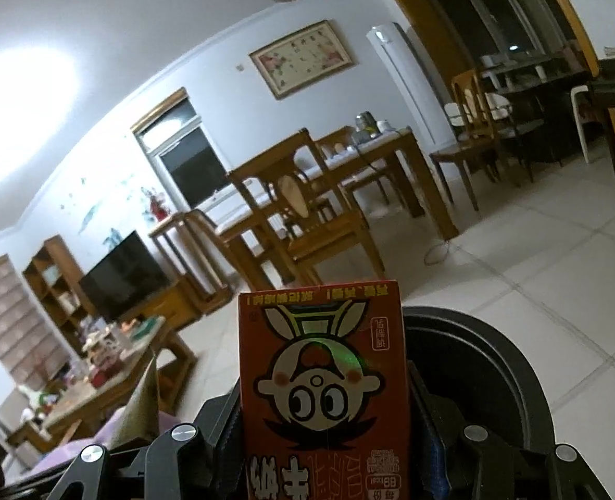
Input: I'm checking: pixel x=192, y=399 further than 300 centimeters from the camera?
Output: No
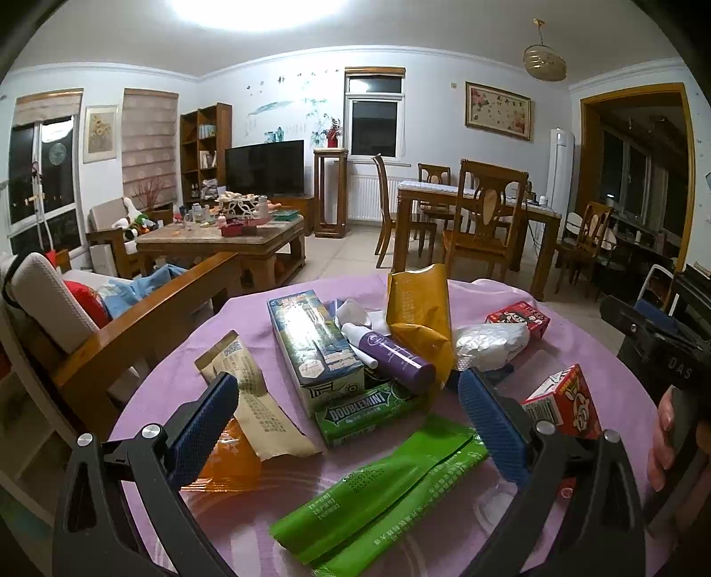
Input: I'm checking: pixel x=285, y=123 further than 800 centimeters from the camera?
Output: No
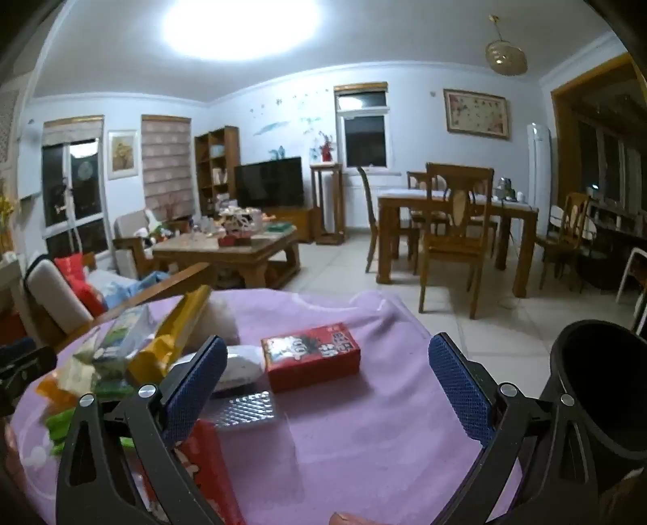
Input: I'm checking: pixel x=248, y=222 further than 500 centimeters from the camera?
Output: No
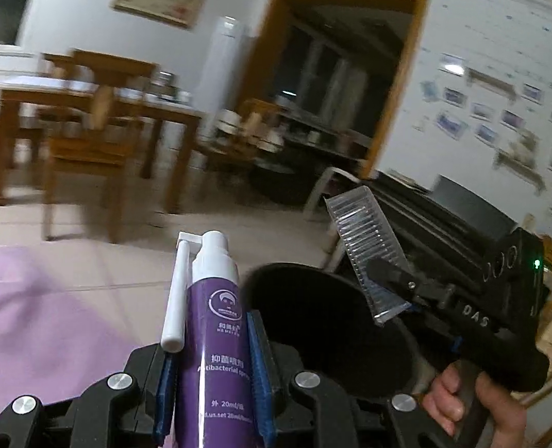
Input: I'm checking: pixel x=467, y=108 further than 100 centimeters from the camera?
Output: Yes
